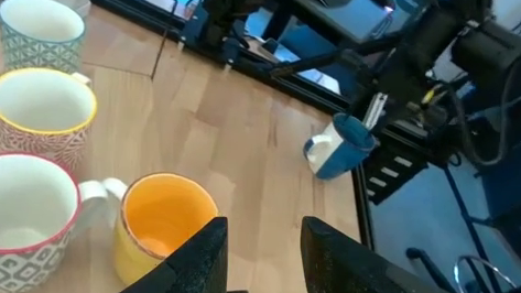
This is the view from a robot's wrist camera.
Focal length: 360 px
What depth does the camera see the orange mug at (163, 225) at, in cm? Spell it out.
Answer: Thirty-six centimetres.
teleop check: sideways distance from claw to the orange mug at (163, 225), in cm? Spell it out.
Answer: Left eight centimetres.
